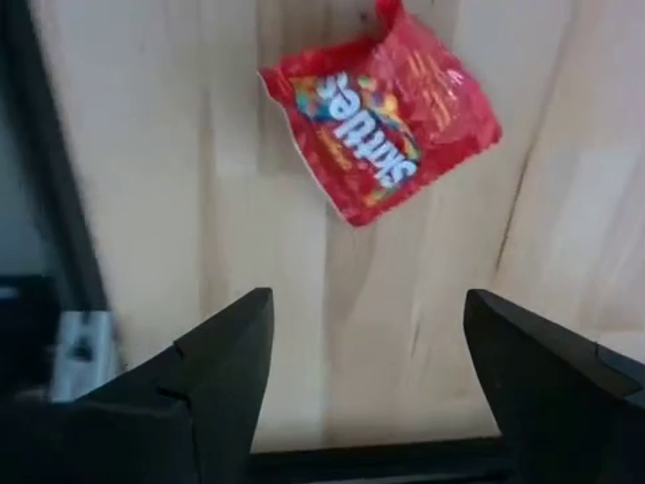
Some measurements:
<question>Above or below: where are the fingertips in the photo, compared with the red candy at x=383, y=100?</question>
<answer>Below.</answer>
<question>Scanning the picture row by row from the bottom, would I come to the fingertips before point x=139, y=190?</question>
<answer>Yes.</answer>
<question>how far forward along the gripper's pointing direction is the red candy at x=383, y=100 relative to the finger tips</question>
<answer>6.4 cm.</answer>
